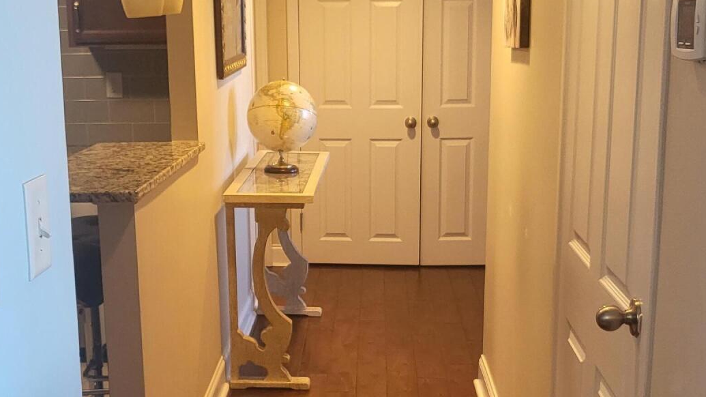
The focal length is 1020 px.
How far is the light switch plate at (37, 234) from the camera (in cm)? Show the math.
Endpoints: (34, 178), (41, 274)
Real span ≈ 11.6 cm
Apparent span = √((41 − 34)² + (274 − 178)²) = 96 px
Distance = focal length × real span ÷ apparent span = 1020 × 11.6 ÷ 96 = 123.2 cm
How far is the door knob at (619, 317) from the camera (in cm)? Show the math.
Endpoints: (595, 319), (643, 319)
Real span ≈ 8.1 cm
Apparent span = 643 − 595 = 48 px
Distance = focal length × real span ÷ apparent span = 1020 × 8.1 ÷ 48 = 172.1 cm
